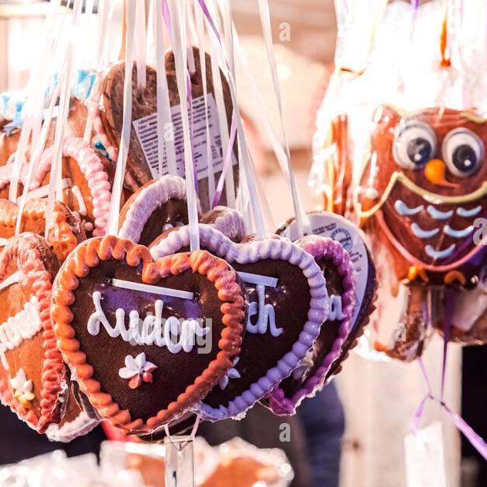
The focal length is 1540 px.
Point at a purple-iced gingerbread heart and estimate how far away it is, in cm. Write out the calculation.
Location: (327, 332)
Edge pixels: (291, 414), (341, 247)
Size in pixels = sqrt((341 - 291)**2 + (414 - 247)**2) = 174 px
Real size ~ 13.4 cm
Depth = focal length * real size / size in pixels = 1540 * 13.4 / 174 = 118.6 cm
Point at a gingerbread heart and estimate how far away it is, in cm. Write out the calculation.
Location: (20, 327)
Edge pixels: (8, 240), (36, 430)
Size in pixels = sqrt((36 - 8)**2 + (430 - 240)**2) = 192 px
Real size ~ 14.4 cm
Depth = focal length * real size / size in pixels = 1540 * 14.4 / 192 = 115.5 cm
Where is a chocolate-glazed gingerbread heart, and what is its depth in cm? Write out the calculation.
Location: (146, 327)
Edge pixels: (60, 270), (216, 380)
Size in pixels = sqrt((216 - 60)**2 + (380 - 270)**2) = 191 px
Real size ~ 13.5 cm
Depth = focal length * real size / size in pixels = 1540 * 13.5 / 191 = 108.8 cm
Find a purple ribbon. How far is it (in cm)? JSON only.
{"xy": [459, 420], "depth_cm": 137.9}
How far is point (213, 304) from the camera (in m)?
1.085
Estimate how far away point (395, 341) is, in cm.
137.6
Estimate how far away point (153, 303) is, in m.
1.088
